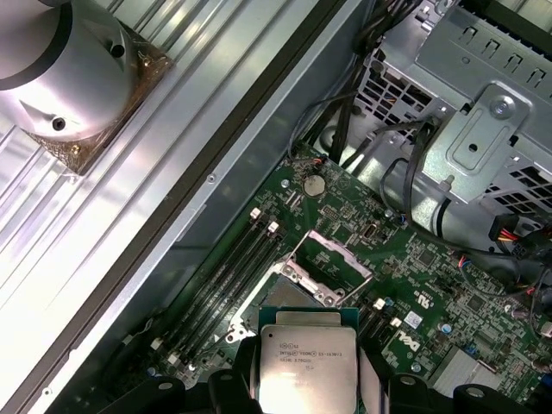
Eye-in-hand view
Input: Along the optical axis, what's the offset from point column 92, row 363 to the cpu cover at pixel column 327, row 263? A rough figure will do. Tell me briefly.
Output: By about 76 millimeters.
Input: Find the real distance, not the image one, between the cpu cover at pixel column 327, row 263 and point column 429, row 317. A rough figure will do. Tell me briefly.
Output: Straight line: 104 millimeters.
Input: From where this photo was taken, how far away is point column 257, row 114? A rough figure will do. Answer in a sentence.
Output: That's 182 millimeters.
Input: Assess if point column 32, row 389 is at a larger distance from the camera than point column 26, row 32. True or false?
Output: false
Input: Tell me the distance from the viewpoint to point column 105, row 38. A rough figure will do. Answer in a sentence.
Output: It's about 328 millimeters away.
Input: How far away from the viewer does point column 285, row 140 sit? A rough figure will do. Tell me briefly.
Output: Approximately 296 millimeters.
